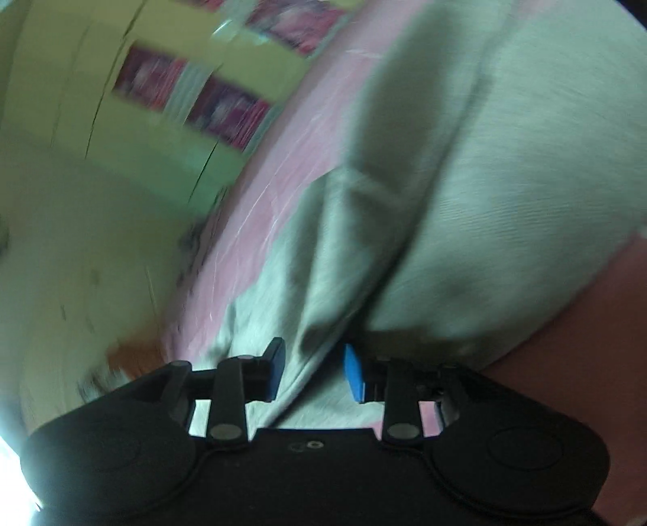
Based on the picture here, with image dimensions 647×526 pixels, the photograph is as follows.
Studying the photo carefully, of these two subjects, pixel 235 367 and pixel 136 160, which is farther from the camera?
pixel 136 160

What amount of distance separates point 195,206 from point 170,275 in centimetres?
73.4

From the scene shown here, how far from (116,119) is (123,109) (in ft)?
0.325

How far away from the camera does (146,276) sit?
1.481 m

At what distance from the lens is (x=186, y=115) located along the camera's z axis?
5.239 ft

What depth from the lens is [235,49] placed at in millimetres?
1346

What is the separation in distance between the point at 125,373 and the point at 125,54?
186.0 cm

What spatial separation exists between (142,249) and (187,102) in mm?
964

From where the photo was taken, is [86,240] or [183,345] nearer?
[183,345]

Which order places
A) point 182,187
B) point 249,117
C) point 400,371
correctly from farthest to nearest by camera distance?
point 182,187 > point 249,117 > point 400,371

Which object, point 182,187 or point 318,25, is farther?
point 182,187

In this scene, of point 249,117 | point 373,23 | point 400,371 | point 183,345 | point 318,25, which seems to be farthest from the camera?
point 249,117

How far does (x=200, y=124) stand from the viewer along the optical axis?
65.44 inches

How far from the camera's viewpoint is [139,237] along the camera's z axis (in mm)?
1611

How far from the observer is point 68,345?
0.964 m

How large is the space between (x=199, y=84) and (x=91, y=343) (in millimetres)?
1576

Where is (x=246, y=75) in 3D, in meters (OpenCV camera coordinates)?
(-0.446, -1.215, 1.478)

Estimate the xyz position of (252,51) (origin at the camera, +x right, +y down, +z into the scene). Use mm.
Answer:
(-403, -1327, 1376)

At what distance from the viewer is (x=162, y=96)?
147.0cm

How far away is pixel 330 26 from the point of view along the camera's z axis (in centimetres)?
130.0

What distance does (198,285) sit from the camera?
111.3 cm

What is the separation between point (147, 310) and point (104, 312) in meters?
0.242

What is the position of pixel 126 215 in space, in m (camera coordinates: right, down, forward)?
(-1.273, -0.401, 1.646)
